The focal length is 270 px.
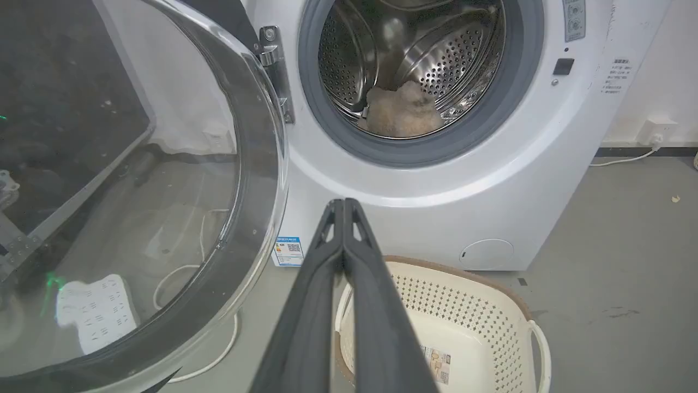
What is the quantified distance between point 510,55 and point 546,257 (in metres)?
0.554

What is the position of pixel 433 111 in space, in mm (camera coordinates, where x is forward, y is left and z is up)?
(559, -183, 168)

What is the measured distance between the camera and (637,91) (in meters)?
0.846

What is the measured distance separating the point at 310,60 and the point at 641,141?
129.5 centimetres

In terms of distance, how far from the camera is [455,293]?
516 mm

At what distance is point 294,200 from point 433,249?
0.321 meters

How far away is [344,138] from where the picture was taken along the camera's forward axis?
0.460 metres

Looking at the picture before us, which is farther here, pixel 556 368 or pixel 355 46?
pixel 355 46

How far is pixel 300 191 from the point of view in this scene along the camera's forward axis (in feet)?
1.685

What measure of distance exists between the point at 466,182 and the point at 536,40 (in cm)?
23.9

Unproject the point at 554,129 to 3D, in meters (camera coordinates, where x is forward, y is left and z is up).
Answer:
(0.408, -0.326, 0.096)

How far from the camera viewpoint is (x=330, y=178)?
510mm

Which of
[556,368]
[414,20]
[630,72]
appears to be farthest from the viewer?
[414,20]

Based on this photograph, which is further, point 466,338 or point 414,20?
point 414,20

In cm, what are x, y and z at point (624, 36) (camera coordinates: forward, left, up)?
(31.3, -35.3, 19.7)

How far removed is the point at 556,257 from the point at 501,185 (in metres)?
0.384

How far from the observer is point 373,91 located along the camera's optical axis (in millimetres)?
741

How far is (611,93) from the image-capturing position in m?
0.356

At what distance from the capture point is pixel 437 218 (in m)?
0.531

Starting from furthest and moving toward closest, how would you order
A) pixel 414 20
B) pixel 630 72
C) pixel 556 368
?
pixel 414 20 > pixel 556 368 > pixel 630 72

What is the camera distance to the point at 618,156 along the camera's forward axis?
977 millimetres

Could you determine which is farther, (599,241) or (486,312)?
(599,241)

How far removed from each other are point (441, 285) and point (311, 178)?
32.9 cm
